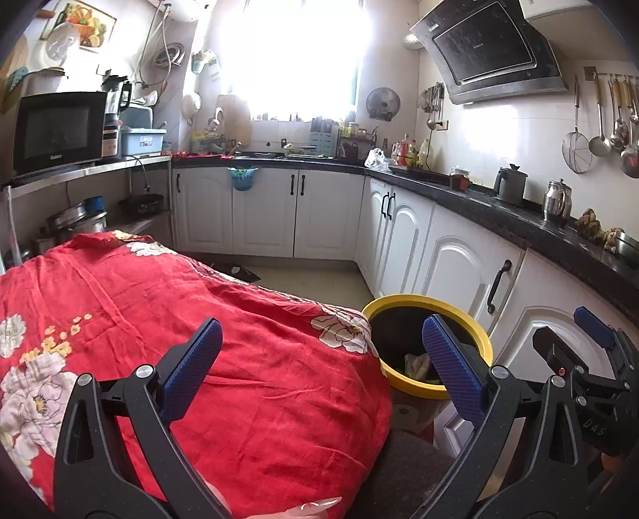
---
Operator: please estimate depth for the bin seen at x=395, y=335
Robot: 52.5 centimeters
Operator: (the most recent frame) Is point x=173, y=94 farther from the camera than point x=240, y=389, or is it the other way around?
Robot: point x=173, y=94
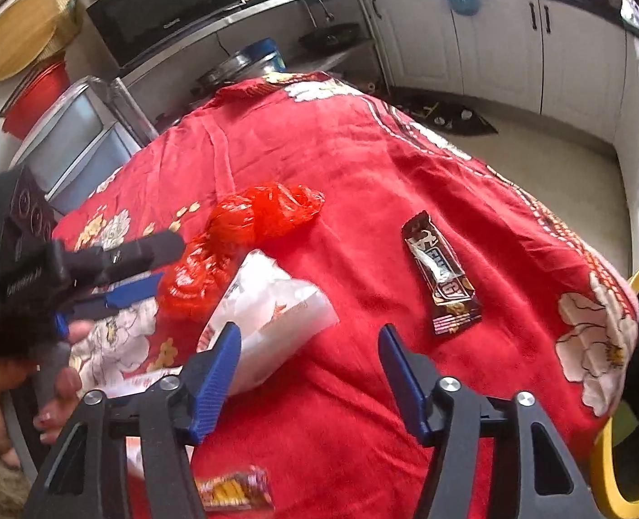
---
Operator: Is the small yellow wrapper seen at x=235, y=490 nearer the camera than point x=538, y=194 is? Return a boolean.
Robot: true
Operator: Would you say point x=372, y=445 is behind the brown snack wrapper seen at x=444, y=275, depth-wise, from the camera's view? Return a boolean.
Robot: false
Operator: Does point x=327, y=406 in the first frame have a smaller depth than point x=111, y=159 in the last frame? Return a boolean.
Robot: true
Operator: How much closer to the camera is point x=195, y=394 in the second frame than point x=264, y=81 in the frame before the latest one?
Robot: 162.7 centimeters
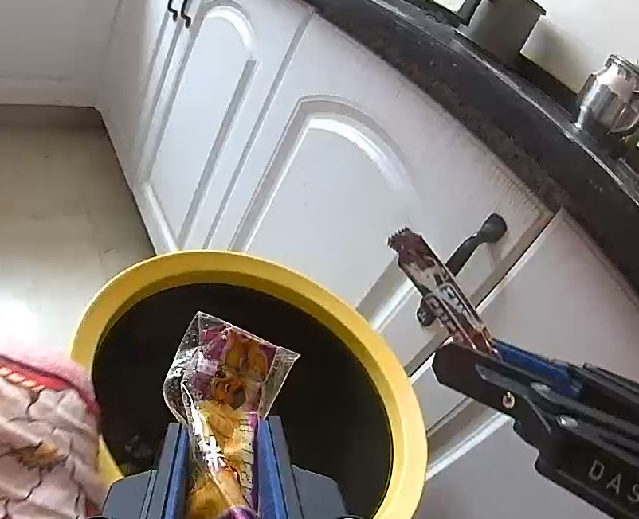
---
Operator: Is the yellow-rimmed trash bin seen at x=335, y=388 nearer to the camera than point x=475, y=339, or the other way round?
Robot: point x=475, y=339
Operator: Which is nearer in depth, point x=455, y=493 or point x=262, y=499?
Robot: point x=262, y=499
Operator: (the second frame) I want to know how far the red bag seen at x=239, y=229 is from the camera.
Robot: 17.8 centimeters
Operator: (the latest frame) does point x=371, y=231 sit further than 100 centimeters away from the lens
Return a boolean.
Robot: false
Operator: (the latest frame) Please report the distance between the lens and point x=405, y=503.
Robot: 30.7 centimeters
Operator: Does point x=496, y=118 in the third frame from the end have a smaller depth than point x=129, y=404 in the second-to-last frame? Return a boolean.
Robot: false
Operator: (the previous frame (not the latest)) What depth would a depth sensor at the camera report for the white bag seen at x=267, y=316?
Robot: 13.7 centimeters
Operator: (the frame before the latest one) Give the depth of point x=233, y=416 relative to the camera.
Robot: 14.9 centimeters
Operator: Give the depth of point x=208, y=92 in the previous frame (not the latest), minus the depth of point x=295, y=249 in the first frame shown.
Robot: -78.6 centimeters
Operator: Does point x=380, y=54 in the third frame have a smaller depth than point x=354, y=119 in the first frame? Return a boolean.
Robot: true
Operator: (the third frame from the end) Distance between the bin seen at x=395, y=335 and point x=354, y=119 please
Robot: 184.7 centimeters
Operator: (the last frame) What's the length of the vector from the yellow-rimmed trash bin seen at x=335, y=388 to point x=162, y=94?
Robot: 76.1 centimeters
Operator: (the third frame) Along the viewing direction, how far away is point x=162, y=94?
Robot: 94.0 centimeters
